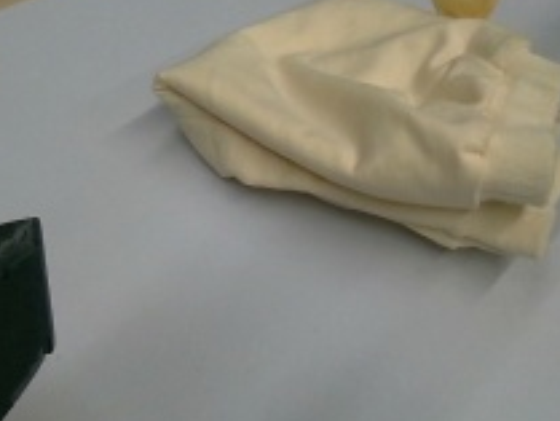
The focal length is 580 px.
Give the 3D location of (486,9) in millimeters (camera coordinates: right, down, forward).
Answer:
(117, -114, 327)

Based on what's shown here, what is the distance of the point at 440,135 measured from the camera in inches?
9.43

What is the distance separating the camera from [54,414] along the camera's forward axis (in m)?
0.228

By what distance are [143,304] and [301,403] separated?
83 millimetres

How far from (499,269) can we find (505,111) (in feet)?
0.249

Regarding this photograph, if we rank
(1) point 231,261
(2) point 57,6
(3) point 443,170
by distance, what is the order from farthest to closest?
(2) point 57,6 > (1) point 231,261 > (3) point 443,170

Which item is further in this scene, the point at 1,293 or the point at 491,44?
the point at 491,44

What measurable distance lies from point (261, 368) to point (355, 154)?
0.101 m

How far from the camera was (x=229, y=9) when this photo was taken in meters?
0.422

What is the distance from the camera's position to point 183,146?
1.076 ft

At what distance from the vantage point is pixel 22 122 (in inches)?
13.23

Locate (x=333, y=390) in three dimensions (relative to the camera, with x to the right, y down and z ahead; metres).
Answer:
(0.022, 0.073, 0.239)

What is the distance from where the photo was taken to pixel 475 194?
238 millimetres

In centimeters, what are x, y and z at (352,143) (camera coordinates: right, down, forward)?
(3.3, -3.0, 26.4)

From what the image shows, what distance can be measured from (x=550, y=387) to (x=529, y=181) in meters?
0.087

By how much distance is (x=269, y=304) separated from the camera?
26.4 centimetres

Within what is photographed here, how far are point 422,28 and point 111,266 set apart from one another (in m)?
0.214

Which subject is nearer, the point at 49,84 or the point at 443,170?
the point at 443,170

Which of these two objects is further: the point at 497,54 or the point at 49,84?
the point at 49,84

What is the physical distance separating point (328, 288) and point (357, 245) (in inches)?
1.17

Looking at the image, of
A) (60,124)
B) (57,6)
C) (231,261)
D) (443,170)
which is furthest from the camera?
(57,6)

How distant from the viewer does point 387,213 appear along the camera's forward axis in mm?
267

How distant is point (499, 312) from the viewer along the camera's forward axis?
10.45 inches
